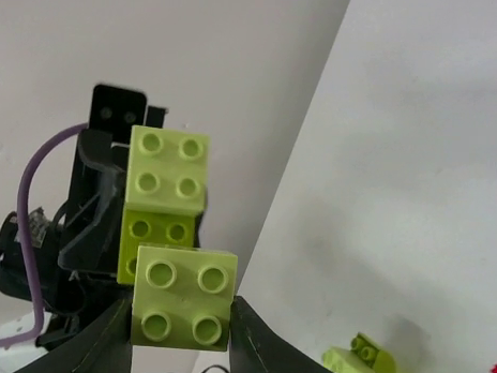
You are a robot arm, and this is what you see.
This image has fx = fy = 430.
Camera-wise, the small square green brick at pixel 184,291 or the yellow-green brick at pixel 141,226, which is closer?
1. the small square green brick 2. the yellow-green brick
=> 1. the small square green brick
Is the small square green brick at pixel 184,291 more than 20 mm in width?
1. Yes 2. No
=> 1. Yes
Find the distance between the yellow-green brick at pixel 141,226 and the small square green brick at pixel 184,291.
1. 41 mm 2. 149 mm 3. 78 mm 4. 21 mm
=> 1. 41 mm
